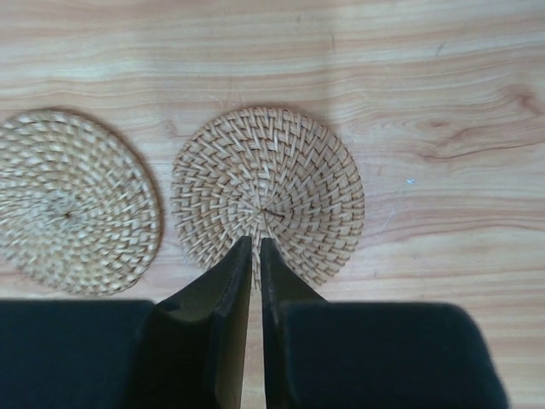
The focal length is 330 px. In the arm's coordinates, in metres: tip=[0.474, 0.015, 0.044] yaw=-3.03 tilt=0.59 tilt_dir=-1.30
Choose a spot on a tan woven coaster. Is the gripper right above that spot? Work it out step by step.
Tan woven coaster: pixel (80, 215)
Going straight down, the gripper lands at: (261, 229)
Gap right in the picture ≈ -0.099 m
Gap up in the picture ≈ 0.003 m
Picture right, in the arm's axes = (cos(yaw), sin(yaw)) = (cos(-3.03), sin(-3.03)) = (-0.994, -0.111)
Picture up, in the arm's axes = (-sin(yaw), cos(yaw)) = (0.111, -0.994)
Move = gap right × picture right + gap up × picture up = -0.099 × (-0.994, -0.111) + 0.003 × (0.111, -0.994) = (0.099, 0.008) m
Target = tip + move = (0.474, 0.015) + (0.099, 0.008) = (0.573, 0.023) m
Distance to move = √(0.099² + 0.008²) = 0.099 m
Lined up (within 0.02 m)? 0.099 ≥ 0.02, so no
